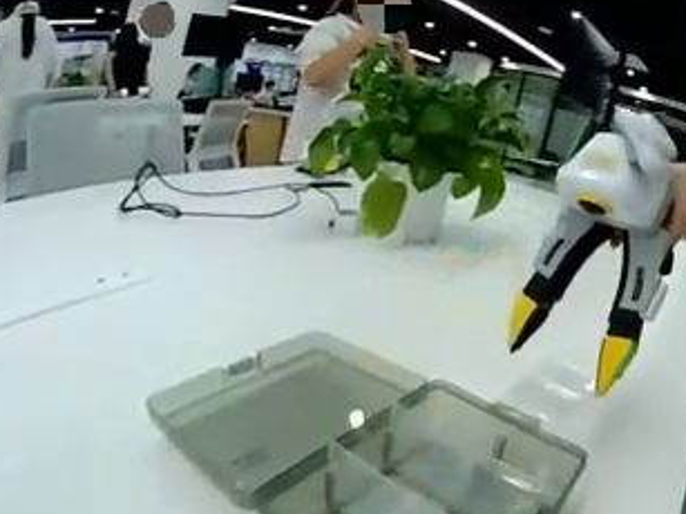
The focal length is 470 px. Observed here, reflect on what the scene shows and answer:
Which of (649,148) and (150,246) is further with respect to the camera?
(150,246)

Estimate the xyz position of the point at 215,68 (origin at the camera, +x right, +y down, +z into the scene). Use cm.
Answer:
(-116.4, -158.2, 368.5)

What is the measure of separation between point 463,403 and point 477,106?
20.37 inches

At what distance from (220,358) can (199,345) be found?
0.031m

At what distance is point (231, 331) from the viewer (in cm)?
43.8

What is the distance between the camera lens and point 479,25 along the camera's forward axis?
204.86 inches

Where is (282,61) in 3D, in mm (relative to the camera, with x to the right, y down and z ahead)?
(-858, -2326, 5340)

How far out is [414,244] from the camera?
2.535 feet

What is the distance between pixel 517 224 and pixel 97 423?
992 mm

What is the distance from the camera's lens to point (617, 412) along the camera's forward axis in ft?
1.170

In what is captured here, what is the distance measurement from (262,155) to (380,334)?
4.344 metres

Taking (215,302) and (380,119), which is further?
(380,119)

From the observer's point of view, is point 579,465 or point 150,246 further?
point 150,246

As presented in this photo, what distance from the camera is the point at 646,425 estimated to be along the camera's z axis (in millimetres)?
336

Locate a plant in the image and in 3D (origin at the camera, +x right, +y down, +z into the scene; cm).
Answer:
(423, 144), at (11.3, -17.1, 69.3)

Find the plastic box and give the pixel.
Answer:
(423,512)

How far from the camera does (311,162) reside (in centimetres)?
72.6

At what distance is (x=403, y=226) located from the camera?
750mm

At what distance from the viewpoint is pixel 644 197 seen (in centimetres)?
26.1
